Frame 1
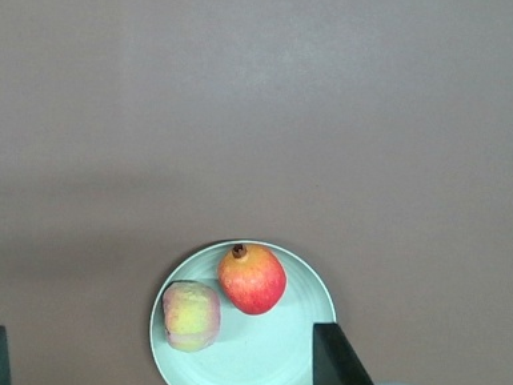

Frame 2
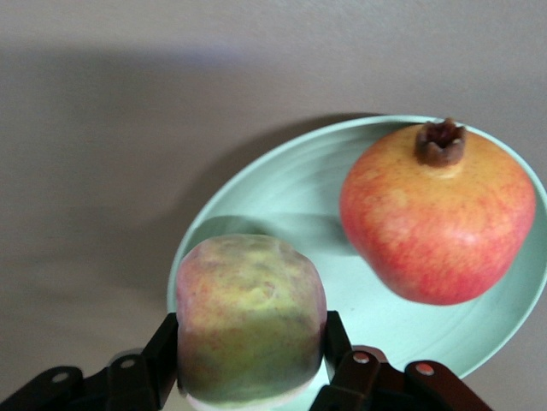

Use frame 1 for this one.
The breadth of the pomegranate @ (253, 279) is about three inches.
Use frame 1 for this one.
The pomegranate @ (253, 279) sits twenty-two inches from the camera.
